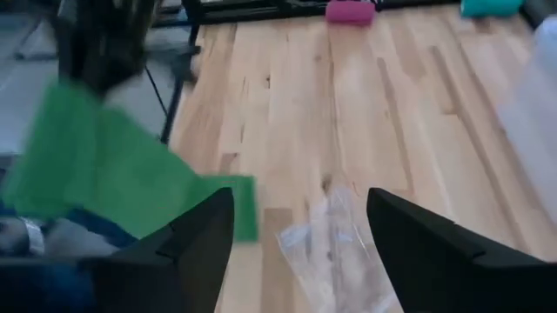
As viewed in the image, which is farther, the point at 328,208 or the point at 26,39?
the point at 26,39

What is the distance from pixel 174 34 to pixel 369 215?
0.73 metres

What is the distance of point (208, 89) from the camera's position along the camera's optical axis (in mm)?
581

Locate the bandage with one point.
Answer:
(113, 174)

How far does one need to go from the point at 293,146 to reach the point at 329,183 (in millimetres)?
90

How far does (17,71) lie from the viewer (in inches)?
76.49

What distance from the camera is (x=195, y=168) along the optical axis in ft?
1.58

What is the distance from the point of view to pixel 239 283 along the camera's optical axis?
0.38 meters

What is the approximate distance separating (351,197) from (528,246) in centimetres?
23.4

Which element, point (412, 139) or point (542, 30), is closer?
point (542, 30)

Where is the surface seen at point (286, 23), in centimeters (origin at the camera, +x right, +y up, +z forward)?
(2.3, 31.7, 67.1)

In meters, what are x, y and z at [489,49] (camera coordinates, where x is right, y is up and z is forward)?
(0.427, 0.212, 0.560)

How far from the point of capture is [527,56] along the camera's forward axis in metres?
0.54

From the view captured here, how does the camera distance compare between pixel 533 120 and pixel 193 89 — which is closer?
pixel 533 120

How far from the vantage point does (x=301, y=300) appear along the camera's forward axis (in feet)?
1.19

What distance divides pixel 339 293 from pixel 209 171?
0.893ft

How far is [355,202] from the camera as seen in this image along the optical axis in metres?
0.42

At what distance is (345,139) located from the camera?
483 mm
